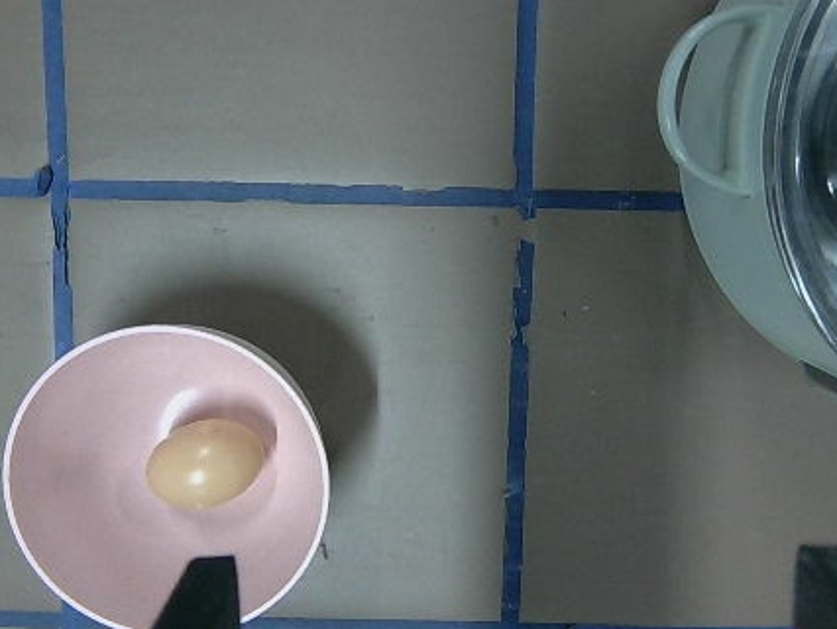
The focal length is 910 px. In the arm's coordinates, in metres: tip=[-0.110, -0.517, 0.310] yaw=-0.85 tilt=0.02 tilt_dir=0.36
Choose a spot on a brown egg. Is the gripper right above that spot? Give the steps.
Brown egg: at (209, 466)
Spot straight below the gripper: (463, 304)
Gap right in the image ≈ -0.126 m
Gap up in the image ≈ -0.072 m
Image right, in the arm's axes = (cos(yaw), sin(yaw)) = (cos(-0.85), sin(-0.85)) = (0.660, -0.751)
Image up, in the arm's axes = (-sin(yaw), cos(yaw)) = (0.751, 0.660)
Move = gap right · image right + gap up · image up = -0.126 · (0.660, -0.751) + (-0.072) · (0.751, 0.660) = (-0.137, 0.047) m
Target = tip + move = (-0.110, -0.517) + (-0.137, 0.047) = (-0.247, -0.470) m
Length of the move = √((-0.137)² + 0.047²) = 0.145 m
Lined up (within 0.02 m)? 0.145 ≥ 0.02, so no
